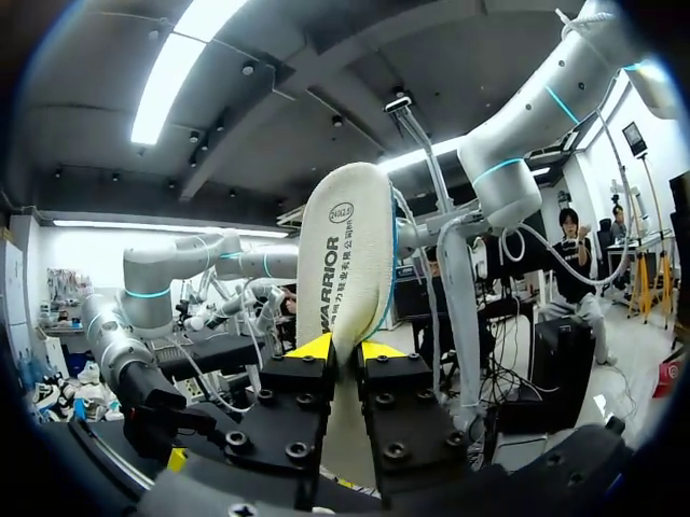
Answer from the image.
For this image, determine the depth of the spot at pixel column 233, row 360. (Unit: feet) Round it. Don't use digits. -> Four feet
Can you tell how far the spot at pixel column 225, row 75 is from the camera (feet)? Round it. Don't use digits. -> Six feet
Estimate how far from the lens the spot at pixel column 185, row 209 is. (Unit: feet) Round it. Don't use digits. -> Twelve feet
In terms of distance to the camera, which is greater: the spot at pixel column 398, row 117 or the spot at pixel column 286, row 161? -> The spot at pixel column 286, row 161
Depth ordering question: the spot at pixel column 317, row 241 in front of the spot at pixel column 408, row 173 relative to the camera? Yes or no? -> Yes
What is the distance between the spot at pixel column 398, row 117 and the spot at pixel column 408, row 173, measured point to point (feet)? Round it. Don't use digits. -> Fourteen feet
